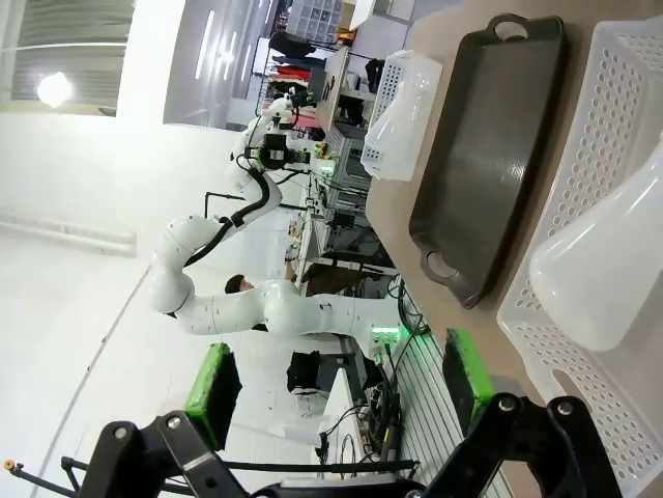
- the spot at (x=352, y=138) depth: 2.5 metres
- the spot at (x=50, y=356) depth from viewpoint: 2.3 metres
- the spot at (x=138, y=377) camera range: 2.5 metres
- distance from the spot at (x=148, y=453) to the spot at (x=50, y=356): 3.2 metres
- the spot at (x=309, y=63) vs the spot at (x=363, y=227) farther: the spot at (x=309, y=63)
